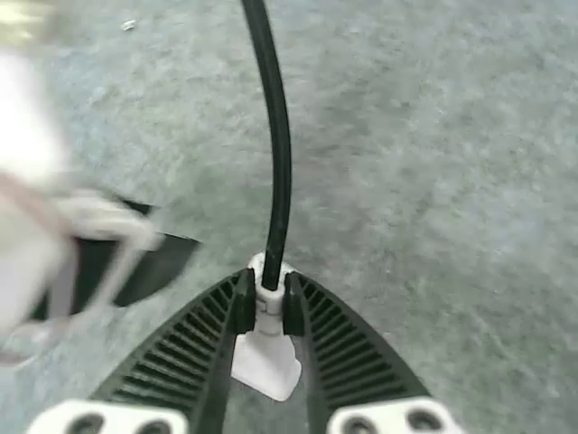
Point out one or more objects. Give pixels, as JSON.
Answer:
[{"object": "plug cord", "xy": [275, 163]}, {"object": "white plug", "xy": [265, 356]}]

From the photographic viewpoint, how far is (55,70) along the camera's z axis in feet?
0.931

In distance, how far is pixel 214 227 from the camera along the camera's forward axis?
0.228 metres

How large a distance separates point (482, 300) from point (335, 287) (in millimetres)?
69

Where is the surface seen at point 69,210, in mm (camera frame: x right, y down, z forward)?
(-71, -2, 127)

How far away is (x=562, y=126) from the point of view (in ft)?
0.681

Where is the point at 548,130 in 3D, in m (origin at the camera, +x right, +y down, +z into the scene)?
(0.128, -0.044, 0.208)

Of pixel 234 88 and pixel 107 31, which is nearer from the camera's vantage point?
pixel 234 88

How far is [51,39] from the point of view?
293mm

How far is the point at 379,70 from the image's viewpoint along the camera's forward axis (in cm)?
23.7

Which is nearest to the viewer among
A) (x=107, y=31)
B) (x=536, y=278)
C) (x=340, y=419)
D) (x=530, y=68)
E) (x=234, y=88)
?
(x=340, y=419)

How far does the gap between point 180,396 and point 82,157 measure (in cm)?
22.2

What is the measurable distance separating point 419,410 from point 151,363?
0.184 ft

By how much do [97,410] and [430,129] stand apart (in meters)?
0.200

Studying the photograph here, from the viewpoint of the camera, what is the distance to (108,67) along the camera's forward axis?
275mm

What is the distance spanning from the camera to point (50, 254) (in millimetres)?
124

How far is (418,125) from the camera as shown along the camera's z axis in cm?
22.2

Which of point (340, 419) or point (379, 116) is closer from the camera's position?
point (340, 419)
